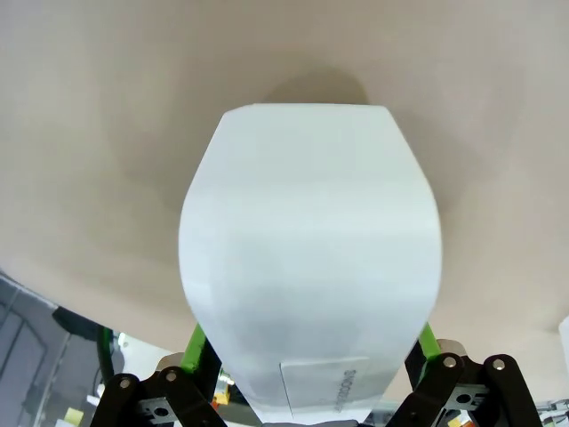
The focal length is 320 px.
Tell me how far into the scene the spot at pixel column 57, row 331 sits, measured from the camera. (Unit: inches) 84.6 inches.
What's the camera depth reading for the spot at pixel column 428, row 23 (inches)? 3.1 inches.
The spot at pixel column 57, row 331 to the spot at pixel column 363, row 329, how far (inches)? 118.6 inches.
